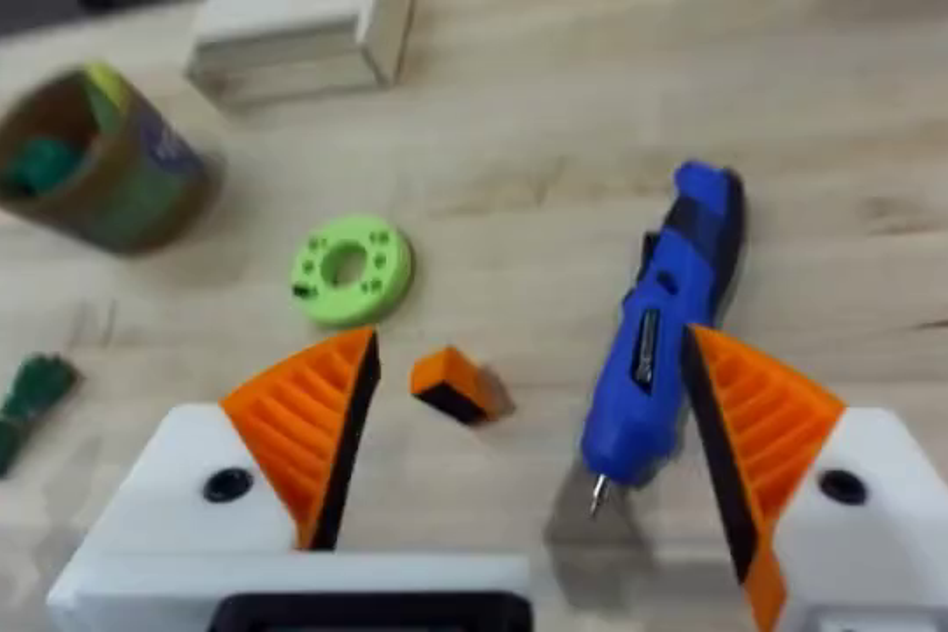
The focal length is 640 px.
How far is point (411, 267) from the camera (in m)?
0.465
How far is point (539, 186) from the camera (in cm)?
46.3
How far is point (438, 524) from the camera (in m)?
0.387
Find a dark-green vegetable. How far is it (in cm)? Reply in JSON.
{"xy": [18, 408], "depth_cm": 48.9}
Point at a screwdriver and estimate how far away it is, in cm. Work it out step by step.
Location: (662, 343)
Opposite edges: (614, 483), (718, 170)
Size in pixels = √((718 - 614)² + (483 - 170)²) = 330 px
Actual size ≈ 19.6 cm
Depth = focal length · actual size / size in pixels = 640 · 19.6 / 330 = 38.0 cm
